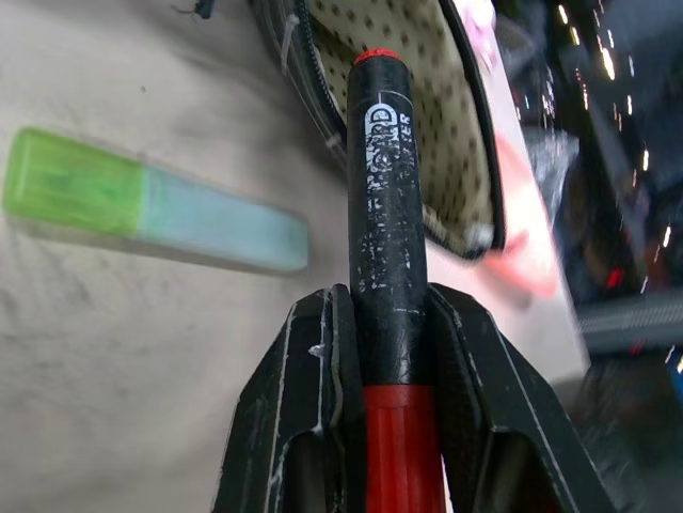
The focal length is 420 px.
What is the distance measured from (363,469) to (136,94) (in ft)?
0.541

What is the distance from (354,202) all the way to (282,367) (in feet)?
0.167

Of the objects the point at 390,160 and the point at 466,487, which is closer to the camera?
the point at 466,487

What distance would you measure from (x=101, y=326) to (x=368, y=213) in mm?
93

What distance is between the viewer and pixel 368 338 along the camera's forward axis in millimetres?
85

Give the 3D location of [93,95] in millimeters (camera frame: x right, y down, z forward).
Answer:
(-89, -59, 153)

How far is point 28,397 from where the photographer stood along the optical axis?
11.3 cm

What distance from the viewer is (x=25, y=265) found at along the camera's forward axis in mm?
120

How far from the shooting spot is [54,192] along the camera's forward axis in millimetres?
129

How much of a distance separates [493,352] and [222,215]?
5.38 inches

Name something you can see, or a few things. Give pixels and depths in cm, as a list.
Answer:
- red marker (382,258): 9.2 cm

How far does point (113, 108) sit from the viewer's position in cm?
15.7

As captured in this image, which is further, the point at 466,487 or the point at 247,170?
the point at 247,170

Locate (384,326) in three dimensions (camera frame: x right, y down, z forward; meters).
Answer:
(0.010, 0.014, 0.085)

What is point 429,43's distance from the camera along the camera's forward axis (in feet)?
0.522

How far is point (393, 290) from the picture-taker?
0.290 feet

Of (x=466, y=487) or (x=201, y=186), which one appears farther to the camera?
(x=201, y=186)

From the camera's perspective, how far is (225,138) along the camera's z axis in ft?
0.636
